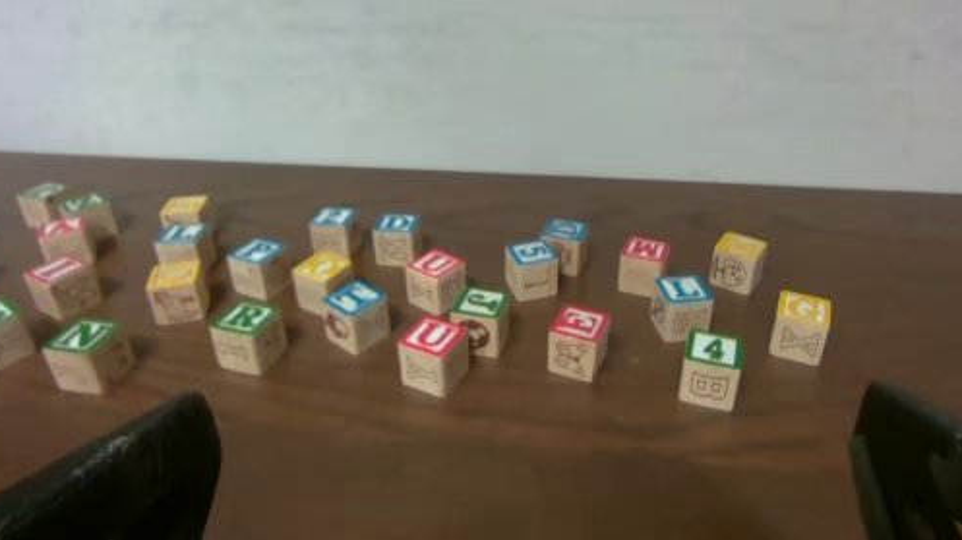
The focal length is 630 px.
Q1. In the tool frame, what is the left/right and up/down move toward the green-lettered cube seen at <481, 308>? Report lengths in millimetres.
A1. Left by 28 mm / down by 137 mm.

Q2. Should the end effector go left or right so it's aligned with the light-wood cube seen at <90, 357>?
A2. Left.

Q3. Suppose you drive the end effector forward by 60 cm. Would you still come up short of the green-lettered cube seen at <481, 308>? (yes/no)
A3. No.

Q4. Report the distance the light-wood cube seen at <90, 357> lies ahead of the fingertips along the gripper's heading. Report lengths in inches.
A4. Around 8.3 in.

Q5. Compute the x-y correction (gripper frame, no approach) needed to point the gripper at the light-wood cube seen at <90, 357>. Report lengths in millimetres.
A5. Left by 243 mm / down by 143 mm.

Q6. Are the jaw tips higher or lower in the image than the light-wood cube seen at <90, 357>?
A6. Lower.

